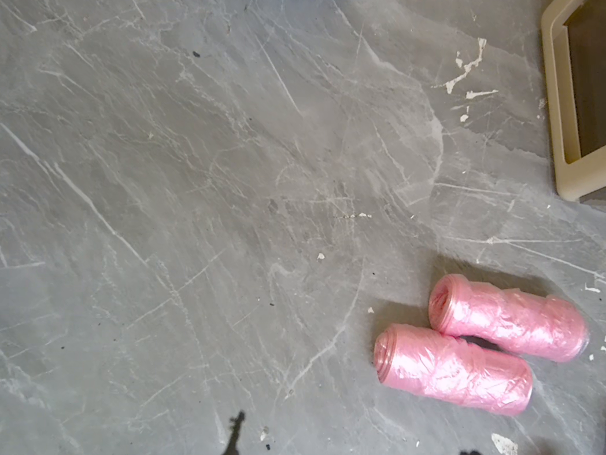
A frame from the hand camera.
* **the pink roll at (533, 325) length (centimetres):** 10.6
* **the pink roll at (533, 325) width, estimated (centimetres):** 3.8
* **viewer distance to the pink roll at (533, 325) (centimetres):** 25.7
